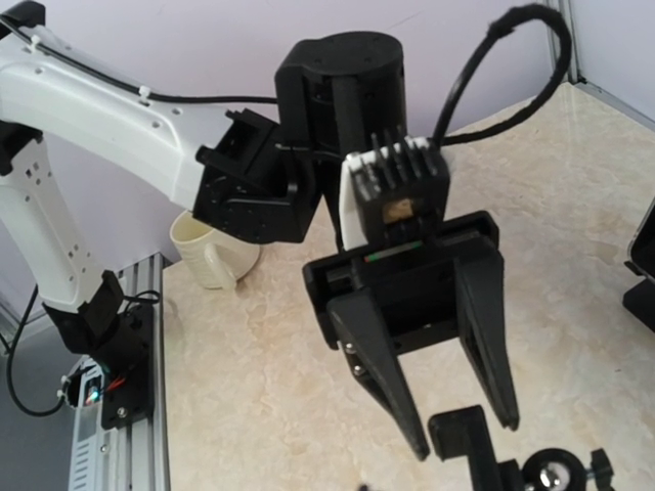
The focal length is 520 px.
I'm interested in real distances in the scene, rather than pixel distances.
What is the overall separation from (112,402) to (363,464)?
1.080ft

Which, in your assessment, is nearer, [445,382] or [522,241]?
[445,382]

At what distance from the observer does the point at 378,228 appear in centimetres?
20.7

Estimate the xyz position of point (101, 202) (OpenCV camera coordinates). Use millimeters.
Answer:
(-335, -67, 757)

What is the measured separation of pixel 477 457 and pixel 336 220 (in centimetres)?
16.9

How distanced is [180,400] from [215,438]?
7.9 centimetres

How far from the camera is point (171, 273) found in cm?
76.9

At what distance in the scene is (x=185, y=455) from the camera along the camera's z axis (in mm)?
514

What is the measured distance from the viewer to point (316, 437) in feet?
1.572

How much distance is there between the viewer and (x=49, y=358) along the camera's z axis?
0.724 m

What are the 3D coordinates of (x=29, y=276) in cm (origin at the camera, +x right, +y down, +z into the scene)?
(-47.8, 5.0, 78.4)

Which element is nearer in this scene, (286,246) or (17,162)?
(17,162)

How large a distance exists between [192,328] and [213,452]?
0.194m

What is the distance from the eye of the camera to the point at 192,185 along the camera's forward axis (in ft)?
1.093

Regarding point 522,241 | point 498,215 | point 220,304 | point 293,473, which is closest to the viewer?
point 293,473

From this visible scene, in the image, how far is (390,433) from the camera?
1.494 feet

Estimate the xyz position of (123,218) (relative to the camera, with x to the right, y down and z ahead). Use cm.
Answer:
(-31.0, -4.3, 78.3)

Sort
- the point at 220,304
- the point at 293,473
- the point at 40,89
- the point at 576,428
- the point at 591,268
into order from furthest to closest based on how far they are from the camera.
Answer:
1. the point at 220,304
2. the point at 591,268
3. the point at 293,473
4. the point at 576,428
5. the point at 40,89

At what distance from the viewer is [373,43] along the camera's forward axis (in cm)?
28.1

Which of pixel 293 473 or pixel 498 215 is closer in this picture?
pixel 293 473

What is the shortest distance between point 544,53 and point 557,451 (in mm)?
769

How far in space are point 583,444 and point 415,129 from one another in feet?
1.828

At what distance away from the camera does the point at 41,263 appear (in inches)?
18.91
